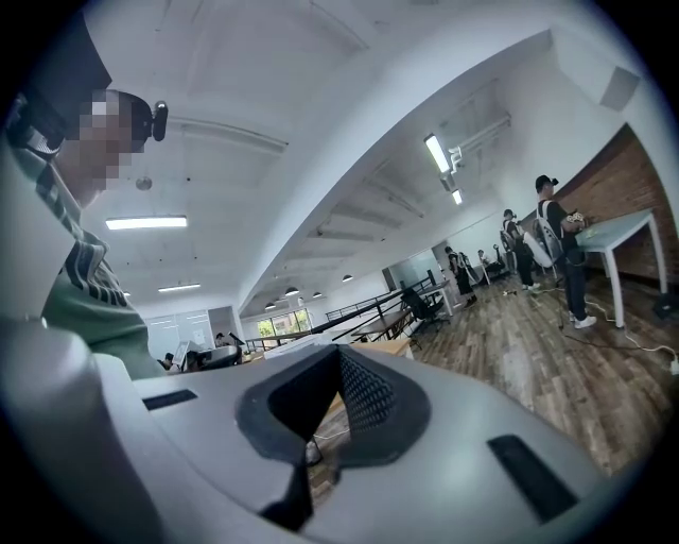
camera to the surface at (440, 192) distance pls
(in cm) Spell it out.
Four hundred forty-nine centimetres.
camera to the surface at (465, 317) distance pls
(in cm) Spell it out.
Two hundred seventy-nine centimetres.
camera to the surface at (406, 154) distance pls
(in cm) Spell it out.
Two hundred seventy-two centimetres.
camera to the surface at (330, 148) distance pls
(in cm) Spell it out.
One hundred thirty-two centimetres.
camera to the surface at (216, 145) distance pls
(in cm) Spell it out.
One hundred fifty-four centimetres.
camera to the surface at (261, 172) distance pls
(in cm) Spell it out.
Two hundred thirty-three centimetres.
